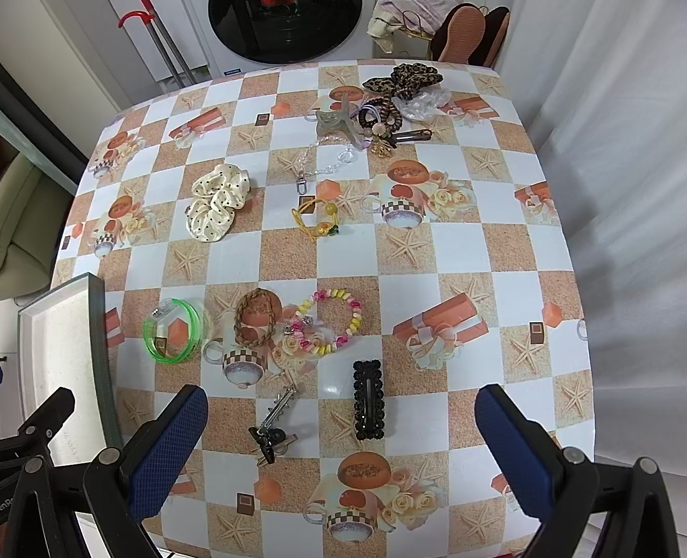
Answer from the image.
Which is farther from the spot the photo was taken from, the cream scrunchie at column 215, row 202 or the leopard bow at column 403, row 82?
leopard bow
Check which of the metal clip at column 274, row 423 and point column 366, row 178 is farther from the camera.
point column 366, row 178
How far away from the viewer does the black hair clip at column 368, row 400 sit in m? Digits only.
0.287
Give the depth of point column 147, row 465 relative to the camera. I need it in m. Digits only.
0.062
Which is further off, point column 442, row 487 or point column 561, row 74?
point column 561, row 74
